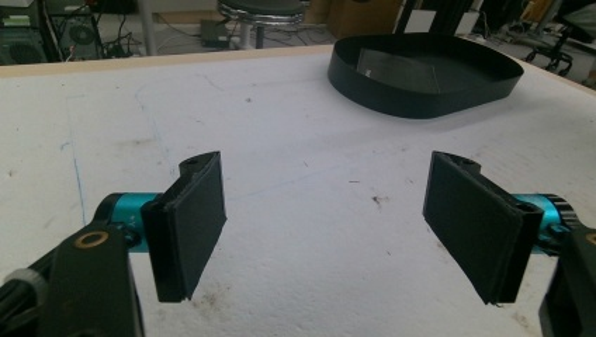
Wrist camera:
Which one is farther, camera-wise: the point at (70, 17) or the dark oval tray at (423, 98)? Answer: The point at (70, 17).
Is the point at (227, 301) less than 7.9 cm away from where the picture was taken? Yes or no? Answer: No.
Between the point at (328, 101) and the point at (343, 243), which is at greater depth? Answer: The point at (328, 101).
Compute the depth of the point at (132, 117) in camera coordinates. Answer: 24 cm.
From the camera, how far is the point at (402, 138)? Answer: 28 cm.
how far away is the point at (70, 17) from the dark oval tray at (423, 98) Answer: 141 cm.
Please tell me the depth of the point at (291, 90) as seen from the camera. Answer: 32 cm.
